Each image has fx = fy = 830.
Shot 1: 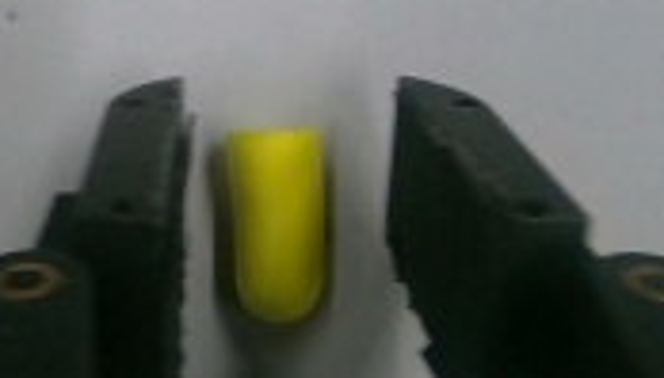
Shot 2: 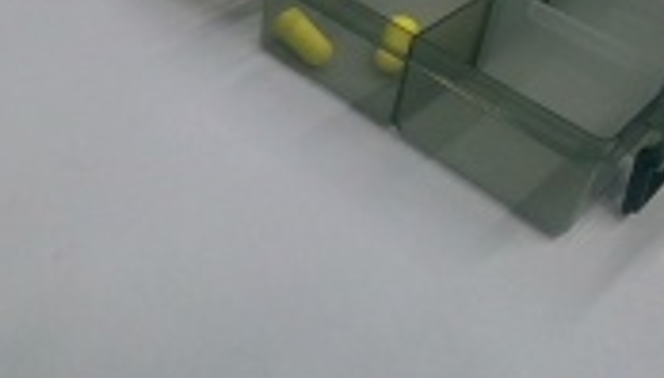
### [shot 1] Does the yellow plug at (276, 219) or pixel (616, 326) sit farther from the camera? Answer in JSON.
{"answer": "yellow plug at (276, 219)"}

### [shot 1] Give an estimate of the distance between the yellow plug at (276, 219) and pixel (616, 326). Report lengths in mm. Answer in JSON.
{"answer_mm": 49}

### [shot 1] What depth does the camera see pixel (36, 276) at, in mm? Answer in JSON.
{"answer_mm": 65}

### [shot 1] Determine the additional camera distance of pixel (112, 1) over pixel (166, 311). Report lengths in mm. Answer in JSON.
{"answer_mm": 40}

